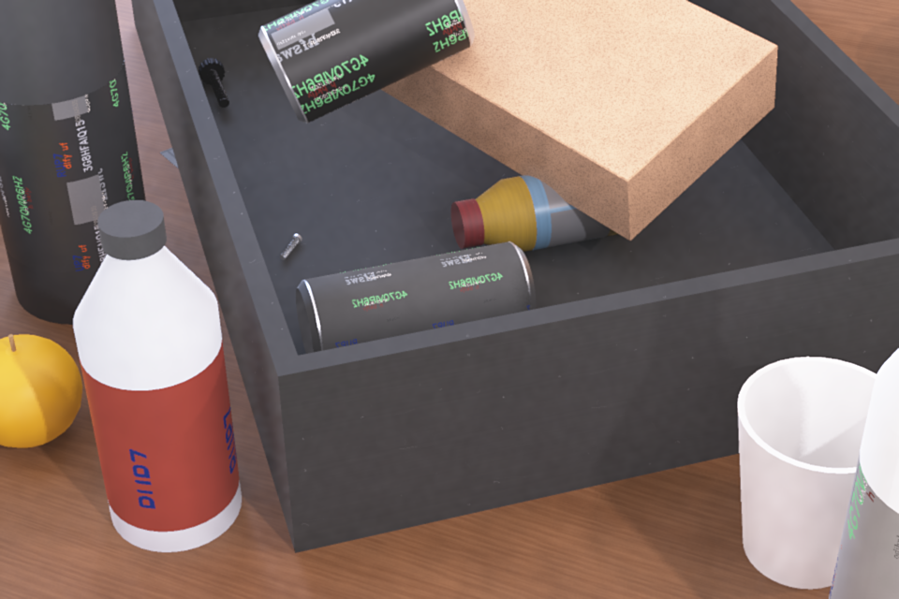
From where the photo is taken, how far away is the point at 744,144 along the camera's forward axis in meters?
1.11

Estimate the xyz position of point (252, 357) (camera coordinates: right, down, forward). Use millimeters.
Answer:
(-105, 31, 834)

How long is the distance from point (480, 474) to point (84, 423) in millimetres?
235

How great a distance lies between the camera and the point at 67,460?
2.827ft

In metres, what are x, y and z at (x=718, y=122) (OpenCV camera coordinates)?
(0.165, -0.109, 0.961)

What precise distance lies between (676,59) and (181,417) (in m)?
0.40

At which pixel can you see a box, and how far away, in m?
(600, 96), 0.957 m

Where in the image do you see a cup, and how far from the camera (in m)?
(788, 490), 0.736 m

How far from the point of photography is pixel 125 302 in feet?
2.38

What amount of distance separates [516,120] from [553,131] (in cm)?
2.8

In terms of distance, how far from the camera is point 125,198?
3.038 ft

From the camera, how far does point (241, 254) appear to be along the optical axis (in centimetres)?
80.9

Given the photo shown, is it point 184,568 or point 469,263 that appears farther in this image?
point 469,263

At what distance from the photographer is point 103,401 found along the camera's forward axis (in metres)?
0.75

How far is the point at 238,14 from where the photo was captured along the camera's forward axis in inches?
49.85

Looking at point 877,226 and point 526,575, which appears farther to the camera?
point 877,226

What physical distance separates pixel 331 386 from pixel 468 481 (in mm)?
108

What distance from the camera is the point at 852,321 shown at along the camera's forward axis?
82.5 cm

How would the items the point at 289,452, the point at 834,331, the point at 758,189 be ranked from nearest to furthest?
1. the point at 289,452
2. the point at 834,331
3. the point at 758,189
